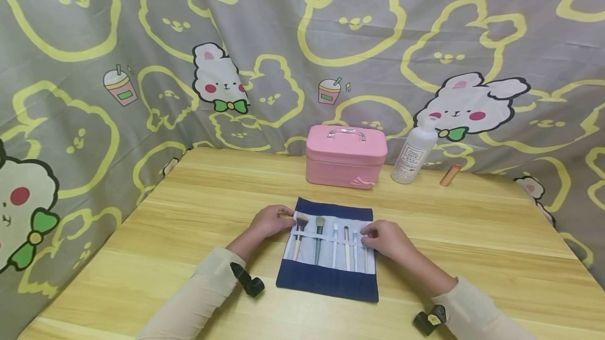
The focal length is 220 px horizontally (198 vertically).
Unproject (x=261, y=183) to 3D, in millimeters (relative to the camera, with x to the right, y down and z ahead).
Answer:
(-117, 39, 628)

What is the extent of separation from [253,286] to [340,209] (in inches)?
10.68

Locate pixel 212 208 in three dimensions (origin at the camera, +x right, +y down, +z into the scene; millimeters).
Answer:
(-227, 105, 555)

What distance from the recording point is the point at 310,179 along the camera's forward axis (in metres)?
0.624

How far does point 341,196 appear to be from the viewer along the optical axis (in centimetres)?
58.3

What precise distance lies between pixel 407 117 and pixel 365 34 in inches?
9.49

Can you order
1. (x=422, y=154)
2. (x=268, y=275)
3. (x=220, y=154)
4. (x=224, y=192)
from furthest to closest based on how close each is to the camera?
(x=220, y=154), (x=224, y=192), (x=422, y=154), (x=268, y=275)

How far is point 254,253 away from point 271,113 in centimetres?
38.5

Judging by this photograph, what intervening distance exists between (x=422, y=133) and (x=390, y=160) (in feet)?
0.533

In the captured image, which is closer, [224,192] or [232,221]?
[232,221]

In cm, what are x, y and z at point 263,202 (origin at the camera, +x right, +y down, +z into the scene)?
(-10.1, 9.3, 57.3)

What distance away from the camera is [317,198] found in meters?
0.578

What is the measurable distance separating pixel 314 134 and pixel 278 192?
0.199 metres

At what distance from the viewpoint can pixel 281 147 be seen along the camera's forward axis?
686mm

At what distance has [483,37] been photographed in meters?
0.419

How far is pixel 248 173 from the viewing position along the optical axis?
25.73 inches

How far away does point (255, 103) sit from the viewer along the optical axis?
1.845 feet

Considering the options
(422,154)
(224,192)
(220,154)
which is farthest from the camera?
(220,154)

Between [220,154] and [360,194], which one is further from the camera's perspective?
[220,154]

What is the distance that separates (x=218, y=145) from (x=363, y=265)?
582 mm

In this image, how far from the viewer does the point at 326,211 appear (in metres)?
0.541

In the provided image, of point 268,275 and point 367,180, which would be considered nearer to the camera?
point 268,275

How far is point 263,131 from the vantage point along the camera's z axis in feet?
2.120
